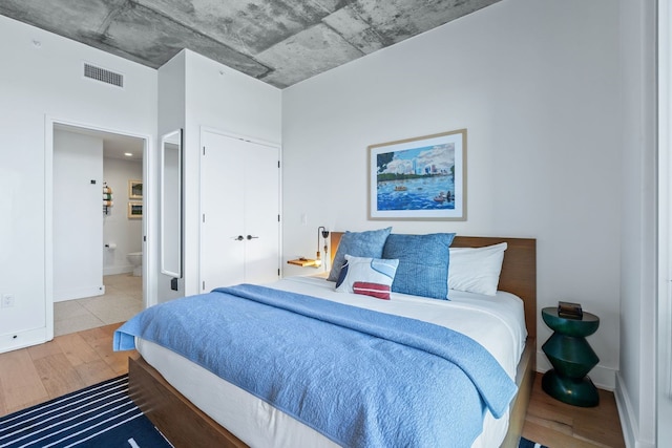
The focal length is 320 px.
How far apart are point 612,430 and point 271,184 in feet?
12.3

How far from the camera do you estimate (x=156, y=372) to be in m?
1.75

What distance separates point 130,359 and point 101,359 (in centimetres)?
99

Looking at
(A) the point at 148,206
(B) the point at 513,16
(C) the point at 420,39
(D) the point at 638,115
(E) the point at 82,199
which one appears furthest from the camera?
(E) the point at 82,199

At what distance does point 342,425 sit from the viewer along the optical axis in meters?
0.94

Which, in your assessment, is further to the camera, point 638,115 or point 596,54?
point 596,54

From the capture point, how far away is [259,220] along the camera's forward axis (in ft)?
13.2

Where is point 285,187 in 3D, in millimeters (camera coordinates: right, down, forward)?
(-672, -485, 4250)

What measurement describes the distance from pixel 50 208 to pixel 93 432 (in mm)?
2351

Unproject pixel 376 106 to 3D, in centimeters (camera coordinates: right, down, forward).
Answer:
(42, -122, 333)

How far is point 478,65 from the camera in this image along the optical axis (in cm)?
268

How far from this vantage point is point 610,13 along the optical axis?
213 centimetres

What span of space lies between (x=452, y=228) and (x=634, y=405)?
1.56m

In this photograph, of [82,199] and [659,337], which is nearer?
[659,337]

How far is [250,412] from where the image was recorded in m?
1.17

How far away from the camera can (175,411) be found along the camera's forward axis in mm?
1529

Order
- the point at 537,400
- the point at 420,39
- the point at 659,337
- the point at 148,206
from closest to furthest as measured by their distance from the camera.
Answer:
the point at 659,337, the point at 537,400, the point at 420,39, the point at 148,206

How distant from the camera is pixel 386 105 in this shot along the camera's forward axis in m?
3.25

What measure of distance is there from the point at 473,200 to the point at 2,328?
4241 millimetres

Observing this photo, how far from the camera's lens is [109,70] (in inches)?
135

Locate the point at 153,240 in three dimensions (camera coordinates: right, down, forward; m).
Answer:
(-2.10, 0.19, 3.72)

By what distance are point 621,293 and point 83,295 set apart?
6274 millimetres

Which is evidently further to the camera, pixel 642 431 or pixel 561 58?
pixel 561 58
